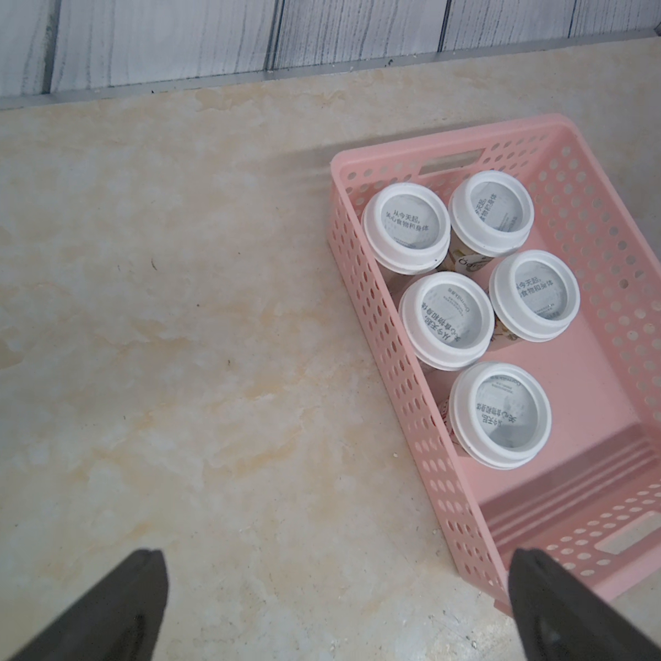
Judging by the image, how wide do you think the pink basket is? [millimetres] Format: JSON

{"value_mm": 257}

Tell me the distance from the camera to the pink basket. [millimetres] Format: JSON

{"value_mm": 313}

